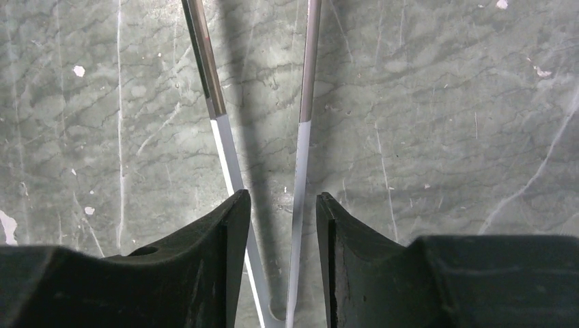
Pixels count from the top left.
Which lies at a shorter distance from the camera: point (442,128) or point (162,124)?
point (442,128)

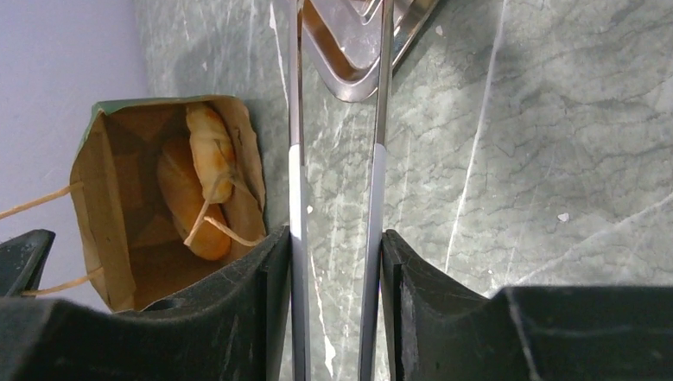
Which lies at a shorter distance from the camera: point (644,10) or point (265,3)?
point (644,10)

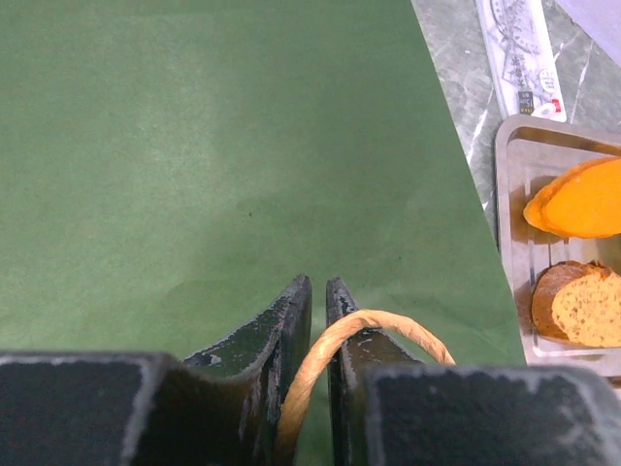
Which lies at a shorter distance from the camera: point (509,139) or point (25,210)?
point (25,210)

